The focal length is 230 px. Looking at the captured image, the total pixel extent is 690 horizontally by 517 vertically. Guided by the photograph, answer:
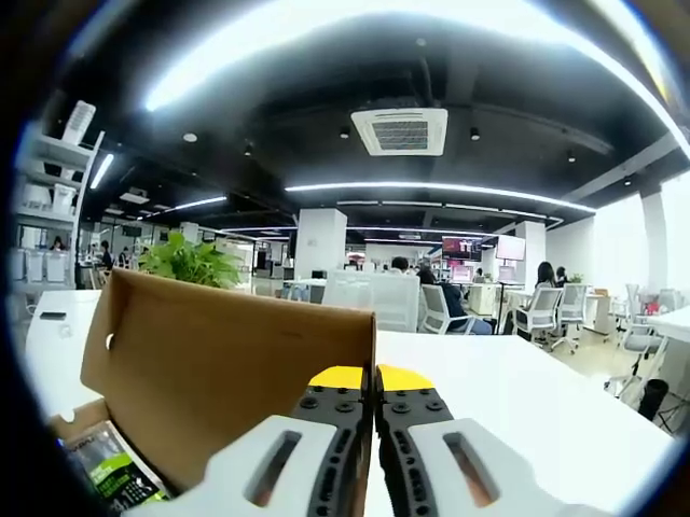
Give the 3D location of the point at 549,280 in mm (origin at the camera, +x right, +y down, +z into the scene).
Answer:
(2265, 219, 2078)

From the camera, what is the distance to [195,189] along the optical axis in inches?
144.58

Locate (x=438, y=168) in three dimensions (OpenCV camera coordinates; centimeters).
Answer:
(114.0, -143.6, 312.2)

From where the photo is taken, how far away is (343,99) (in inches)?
72.54

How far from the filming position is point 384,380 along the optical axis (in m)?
0.090

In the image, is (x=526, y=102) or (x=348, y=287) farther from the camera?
(x=526, y=102)

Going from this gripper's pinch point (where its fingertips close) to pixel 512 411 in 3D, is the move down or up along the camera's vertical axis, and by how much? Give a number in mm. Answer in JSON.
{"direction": "down", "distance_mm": 232}

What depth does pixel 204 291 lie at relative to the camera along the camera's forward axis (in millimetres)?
130

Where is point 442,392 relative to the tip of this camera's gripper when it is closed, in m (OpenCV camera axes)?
(0.161, 0.228, 0.287)

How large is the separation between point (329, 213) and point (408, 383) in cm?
503.5

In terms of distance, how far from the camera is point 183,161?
261.5 centimetres

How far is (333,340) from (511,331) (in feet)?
11.133

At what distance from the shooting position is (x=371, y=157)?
9.891 ft

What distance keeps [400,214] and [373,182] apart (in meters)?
1.431

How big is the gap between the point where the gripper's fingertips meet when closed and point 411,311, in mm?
889

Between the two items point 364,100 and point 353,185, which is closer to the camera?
point 364,100

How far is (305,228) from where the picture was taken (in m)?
4.958

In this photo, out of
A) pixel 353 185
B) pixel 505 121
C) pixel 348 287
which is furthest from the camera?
pixel 353 185

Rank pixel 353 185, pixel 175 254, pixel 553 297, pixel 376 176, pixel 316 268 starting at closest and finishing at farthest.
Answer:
pixel 175 254
pixel 553 297
pixel 376 176
pixel 353 185
pixel 316 268

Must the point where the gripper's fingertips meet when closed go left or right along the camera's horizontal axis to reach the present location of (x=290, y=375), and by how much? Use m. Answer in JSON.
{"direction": "left", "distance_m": 0.057}

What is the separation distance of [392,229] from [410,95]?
3.420 meters

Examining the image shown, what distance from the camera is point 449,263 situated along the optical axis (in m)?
3.329

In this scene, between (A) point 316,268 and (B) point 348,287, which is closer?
(B) point 348,287

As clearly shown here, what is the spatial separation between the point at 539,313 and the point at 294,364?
119.65 inches

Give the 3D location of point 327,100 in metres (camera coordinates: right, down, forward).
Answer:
(-0.368, -1.645, 1.853)

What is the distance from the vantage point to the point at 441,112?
5.608 ft

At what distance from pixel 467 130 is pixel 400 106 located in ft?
2.908
